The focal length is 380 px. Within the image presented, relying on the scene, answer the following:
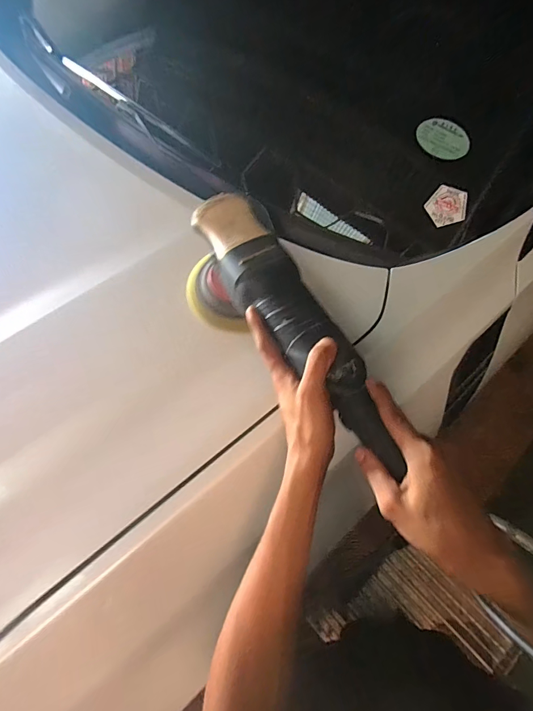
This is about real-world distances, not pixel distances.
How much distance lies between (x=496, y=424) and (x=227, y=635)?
170.6cm

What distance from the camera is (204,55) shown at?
5.073 feet

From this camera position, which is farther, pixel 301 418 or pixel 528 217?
pixel 528 217

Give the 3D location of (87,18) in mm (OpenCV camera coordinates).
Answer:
(-586, -1109, 1338)

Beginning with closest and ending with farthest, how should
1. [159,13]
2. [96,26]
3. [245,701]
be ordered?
[245,701]
[96,26]
[159,13]

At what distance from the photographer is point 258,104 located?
156.3 centimetres

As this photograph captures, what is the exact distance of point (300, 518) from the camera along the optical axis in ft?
1.169

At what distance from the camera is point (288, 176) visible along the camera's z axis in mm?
1645

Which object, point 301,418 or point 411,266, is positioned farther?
point 411,266

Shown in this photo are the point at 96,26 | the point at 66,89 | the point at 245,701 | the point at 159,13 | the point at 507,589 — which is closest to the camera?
the point at 507,589

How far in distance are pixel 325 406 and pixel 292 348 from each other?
0.069 meters

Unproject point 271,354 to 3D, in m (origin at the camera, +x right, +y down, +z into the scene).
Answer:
(0.006, 0.000, 0.409)

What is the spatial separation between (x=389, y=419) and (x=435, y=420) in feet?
1.230

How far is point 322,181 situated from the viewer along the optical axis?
64.11 inches

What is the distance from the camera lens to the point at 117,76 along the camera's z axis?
147.2cm

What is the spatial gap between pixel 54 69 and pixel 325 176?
3.267 ft

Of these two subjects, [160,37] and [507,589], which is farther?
[160,37]

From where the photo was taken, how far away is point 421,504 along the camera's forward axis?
297 millimetres

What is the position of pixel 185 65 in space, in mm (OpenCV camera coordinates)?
(-316, -1139, 1572)

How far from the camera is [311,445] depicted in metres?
0.362

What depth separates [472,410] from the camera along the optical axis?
1.729 metres

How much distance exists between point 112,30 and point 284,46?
1.988 ft

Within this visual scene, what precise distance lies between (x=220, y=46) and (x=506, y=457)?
2.082 meters
